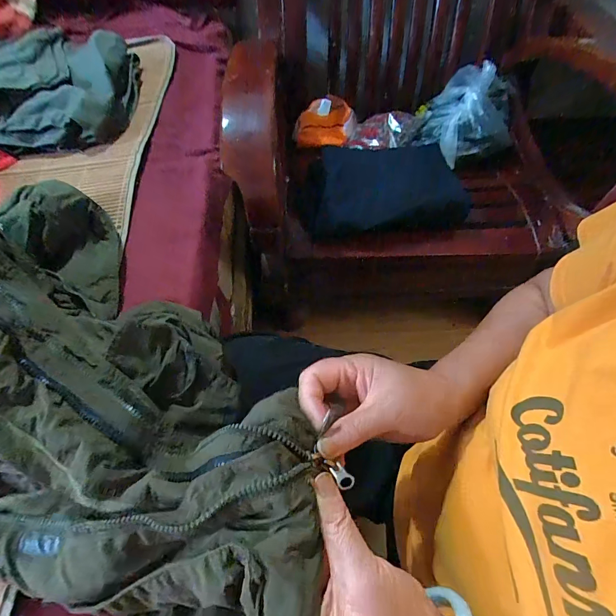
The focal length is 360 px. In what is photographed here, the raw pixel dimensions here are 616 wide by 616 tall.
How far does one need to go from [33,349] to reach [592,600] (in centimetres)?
41.3

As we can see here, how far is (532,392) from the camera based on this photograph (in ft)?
0.77

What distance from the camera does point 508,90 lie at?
0.76 m

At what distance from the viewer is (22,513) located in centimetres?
27.1

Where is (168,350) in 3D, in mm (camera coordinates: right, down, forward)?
(-129, 40, 332)

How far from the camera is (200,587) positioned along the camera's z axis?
0.21 meters

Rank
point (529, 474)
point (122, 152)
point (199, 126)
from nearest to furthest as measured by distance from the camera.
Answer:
point (529, 474) → point (122, 152) → point (199, 126)

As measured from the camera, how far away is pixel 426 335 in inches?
35.84

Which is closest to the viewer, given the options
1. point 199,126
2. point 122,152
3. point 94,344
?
point 94,344

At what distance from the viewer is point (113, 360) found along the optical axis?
32.1 cm

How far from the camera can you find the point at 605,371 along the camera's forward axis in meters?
0.20

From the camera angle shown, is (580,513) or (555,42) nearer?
(580,513)

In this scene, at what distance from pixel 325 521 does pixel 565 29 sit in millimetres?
996

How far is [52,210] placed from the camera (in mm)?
426

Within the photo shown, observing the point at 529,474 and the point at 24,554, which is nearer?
the point at 529,474

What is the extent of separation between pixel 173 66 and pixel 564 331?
81.1 cm

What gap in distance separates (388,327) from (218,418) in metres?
0.63

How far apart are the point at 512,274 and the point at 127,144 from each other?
2.357 feet

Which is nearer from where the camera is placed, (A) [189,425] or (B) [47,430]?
(B) [47,430]

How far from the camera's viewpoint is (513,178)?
2.536 ft

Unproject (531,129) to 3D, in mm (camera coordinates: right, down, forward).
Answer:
(469, -375, 742)

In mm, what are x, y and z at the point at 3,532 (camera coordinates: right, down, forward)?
(-222, 165, 262)

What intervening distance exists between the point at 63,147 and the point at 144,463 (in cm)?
54.8
